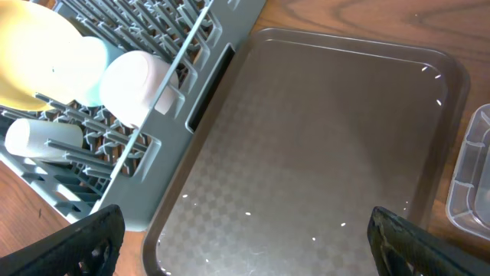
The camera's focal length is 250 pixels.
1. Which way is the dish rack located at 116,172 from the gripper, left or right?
Left.
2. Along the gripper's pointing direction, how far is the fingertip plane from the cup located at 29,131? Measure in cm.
About 27.1 cm.
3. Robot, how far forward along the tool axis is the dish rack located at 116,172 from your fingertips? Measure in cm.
About 17.6 cm.
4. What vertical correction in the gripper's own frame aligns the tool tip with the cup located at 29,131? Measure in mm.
Down 78 mm.
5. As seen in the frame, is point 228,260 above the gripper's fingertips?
No.
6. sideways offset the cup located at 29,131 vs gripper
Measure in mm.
Left 328 mm.
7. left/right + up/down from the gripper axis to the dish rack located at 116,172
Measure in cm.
Left 15.0 cm; down 8.9 cm.
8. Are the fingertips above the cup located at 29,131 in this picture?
No.
